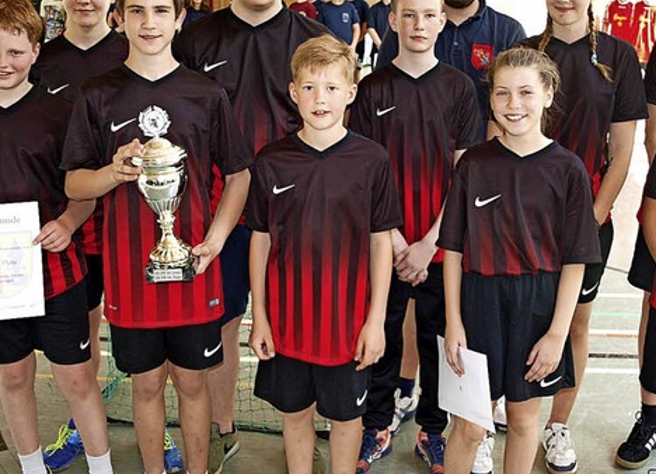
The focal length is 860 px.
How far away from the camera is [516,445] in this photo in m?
2.96

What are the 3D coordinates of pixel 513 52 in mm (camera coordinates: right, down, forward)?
(611, -607, 2790)

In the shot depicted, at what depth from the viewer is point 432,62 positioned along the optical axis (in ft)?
10.6

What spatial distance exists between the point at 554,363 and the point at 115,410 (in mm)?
2343

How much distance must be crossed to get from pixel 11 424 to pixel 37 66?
1372 mm

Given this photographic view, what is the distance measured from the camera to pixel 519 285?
2.84 m

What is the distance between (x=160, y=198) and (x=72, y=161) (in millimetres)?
365

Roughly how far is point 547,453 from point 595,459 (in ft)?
0.80

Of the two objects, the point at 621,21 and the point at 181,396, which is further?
the point at 621,21

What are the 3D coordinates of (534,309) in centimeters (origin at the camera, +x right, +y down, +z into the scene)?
(69, 24, 285)

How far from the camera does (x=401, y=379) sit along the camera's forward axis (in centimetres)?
404

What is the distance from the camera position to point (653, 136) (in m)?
3.50

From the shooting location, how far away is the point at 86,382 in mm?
3182

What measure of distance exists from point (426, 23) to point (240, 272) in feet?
3.98

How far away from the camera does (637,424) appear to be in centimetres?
371

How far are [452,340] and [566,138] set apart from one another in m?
0.95

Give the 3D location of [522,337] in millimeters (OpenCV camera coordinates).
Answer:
(651, 336, 2864)

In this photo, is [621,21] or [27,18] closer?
[27,18]

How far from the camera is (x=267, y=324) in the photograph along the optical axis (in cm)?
295

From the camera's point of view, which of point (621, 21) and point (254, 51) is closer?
point (254, 51)

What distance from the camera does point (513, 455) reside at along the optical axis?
2.98 m
